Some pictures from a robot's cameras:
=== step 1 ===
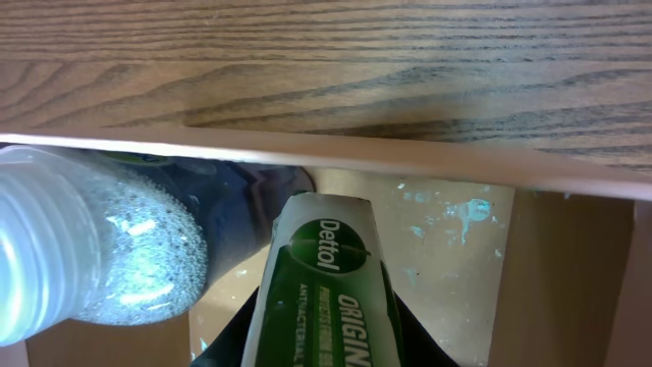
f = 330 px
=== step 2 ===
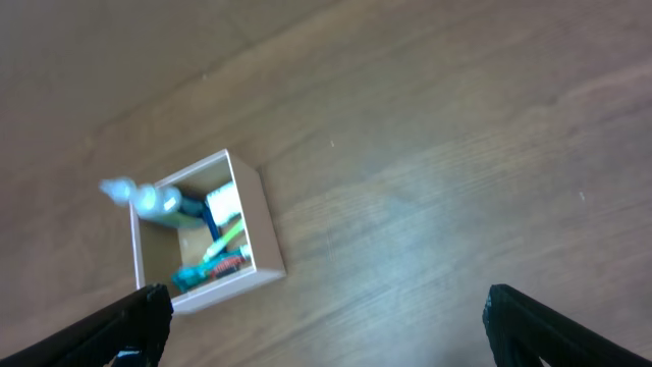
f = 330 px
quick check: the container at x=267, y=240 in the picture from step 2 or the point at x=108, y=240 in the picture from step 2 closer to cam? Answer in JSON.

{"result": "container at x=267, y=240 in the picture from step 2"}

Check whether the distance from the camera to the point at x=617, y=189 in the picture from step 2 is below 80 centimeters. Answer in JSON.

{"result": true}

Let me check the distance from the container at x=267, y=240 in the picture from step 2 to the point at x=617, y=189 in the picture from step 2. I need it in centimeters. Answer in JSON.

{"result_cm": 47.1}

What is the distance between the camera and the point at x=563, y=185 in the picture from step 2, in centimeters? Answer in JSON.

{"result_cm": 43.4}

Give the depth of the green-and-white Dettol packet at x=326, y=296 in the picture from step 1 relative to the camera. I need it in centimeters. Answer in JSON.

{"result_cm": 6.7}

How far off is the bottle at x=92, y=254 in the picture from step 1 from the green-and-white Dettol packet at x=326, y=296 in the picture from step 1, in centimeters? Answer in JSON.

{"result_cm": 5.6}

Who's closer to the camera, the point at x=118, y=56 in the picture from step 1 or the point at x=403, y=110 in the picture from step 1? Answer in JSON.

{"result": "point at x=403, y=110 in the picture from step 1"}

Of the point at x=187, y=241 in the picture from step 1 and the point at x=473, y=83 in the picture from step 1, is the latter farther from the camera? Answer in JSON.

{"result": true}

